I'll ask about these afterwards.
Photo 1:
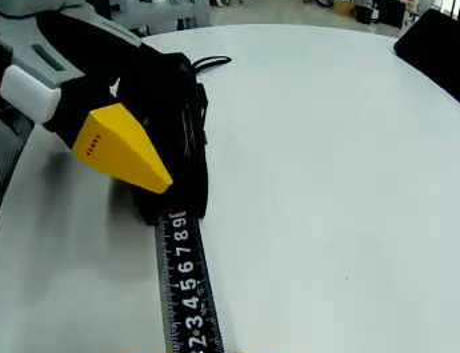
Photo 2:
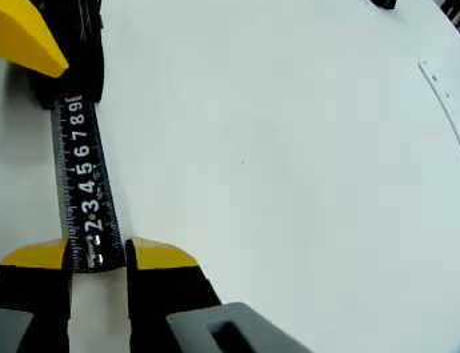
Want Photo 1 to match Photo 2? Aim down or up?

down

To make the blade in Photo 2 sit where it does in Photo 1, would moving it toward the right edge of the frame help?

yes

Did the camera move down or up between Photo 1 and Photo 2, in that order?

down

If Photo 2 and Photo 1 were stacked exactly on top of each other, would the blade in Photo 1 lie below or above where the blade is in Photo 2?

below

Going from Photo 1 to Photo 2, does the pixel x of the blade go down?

yes

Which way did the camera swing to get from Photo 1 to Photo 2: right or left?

right

